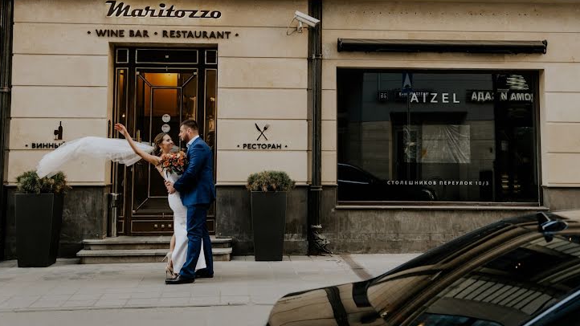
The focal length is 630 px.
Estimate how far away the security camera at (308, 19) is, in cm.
993.8
